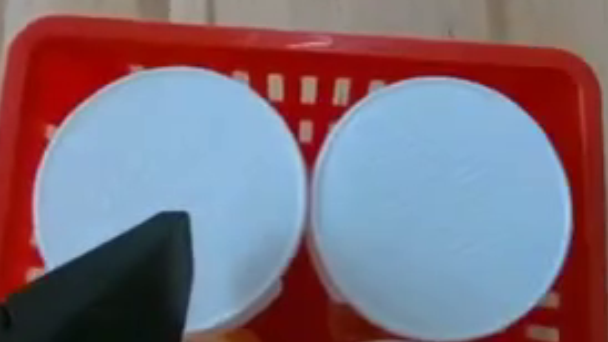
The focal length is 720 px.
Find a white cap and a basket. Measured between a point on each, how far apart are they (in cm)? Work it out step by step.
White cap: at (442, 203), depth ≈ 11.3 cm
Basket: at (313, 69), depth ≈ 13.0 cm
Difference across the image ≈ 3.1 cm
Depth difference = 13.0 − 11.3 = 1.7 cm
Distance = √(difference across the image² + depth difference²) = √(3.1² + 1.7²) = 3.5 cm
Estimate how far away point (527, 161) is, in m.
0.11
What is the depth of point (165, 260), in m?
0.09
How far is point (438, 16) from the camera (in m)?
0.20
